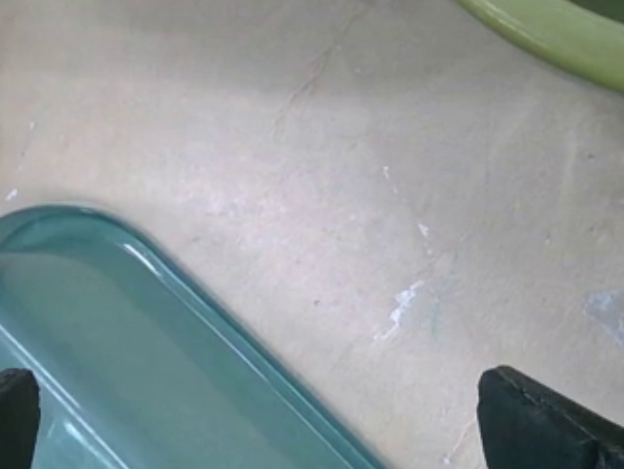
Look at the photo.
Estimate how much forward motion is left before the fingertips draw level with the teal tub at (134, 466).
3.8 cm
How far must I translate sideways so my jaws align with the teal tub at (134, 466)?
4.3 cm to the left
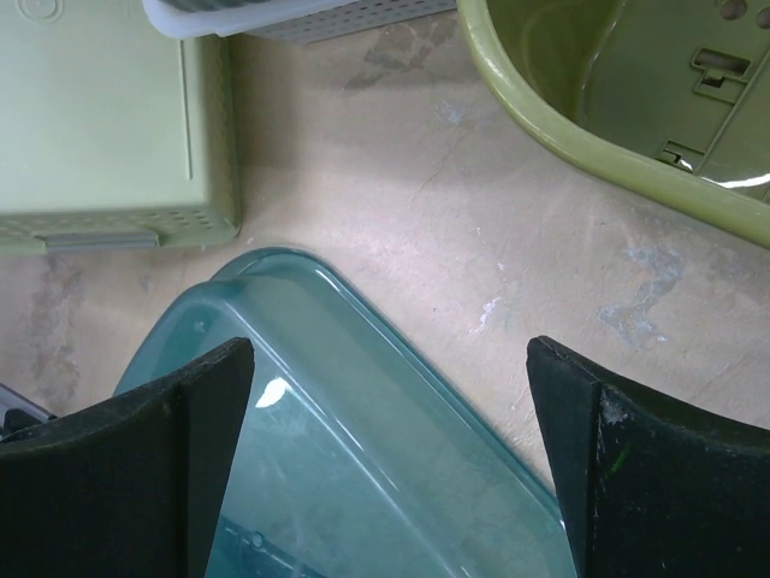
Estimate how much forward motion is left before the fingertips draw level with the basket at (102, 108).
23.7 cm
How far must I translate sideways so my jaws align with the basket?
21.0 cm to the left
